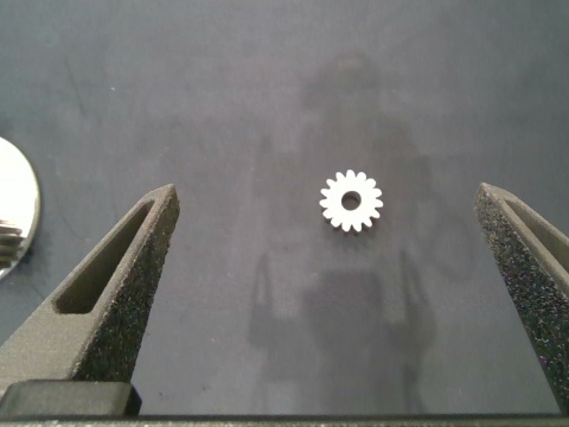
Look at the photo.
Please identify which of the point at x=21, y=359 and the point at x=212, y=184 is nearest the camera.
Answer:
point at x=21, y=359
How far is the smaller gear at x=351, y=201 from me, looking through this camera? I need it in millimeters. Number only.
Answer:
284
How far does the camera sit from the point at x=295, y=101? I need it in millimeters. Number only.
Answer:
307
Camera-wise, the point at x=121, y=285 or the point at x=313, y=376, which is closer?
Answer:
point at x=121, y=285
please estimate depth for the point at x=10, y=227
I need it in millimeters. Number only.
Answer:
296
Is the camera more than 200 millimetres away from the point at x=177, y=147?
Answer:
yep
